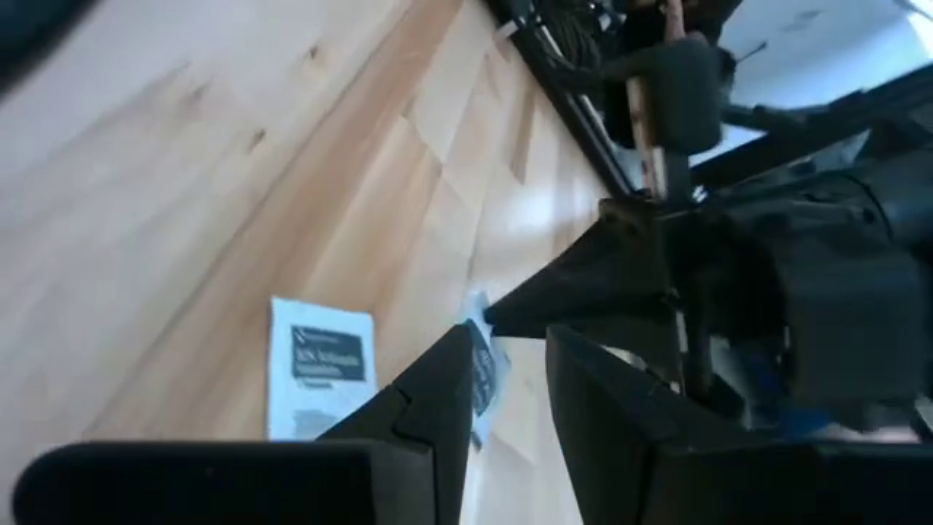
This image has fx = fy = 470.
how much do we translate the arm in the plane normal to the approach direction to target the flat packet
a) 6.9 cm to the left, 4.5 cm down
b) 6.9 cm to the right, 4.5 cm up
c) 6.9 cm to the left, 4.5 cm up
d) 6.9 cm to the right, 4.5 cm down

a)

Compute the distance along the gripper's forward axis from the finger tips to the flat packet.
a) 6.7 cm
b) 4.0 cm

a)

